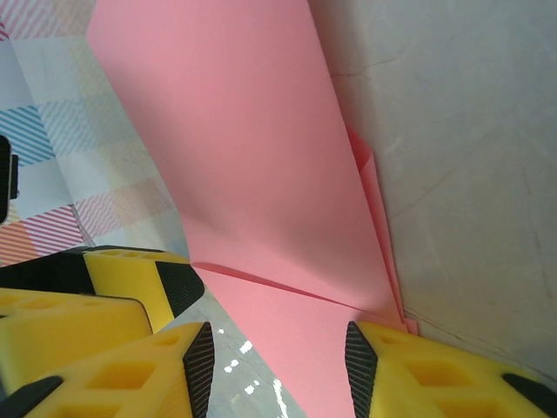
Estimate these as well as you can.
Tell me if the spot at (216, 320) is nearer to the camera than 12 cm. No.
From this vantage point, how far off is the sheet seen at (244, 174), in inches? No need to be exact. Around 4 in.
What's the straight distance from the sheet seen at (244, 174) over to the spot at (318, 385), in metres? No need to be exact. Around 0.08 m.
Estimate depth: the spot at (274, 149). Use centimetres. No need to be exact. Around 10 cm.
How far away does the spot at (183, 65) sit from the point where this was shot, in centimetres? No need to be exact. Around 12 cm.
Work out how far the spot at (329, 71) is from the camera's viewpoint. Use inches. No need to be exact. Around 3 in.
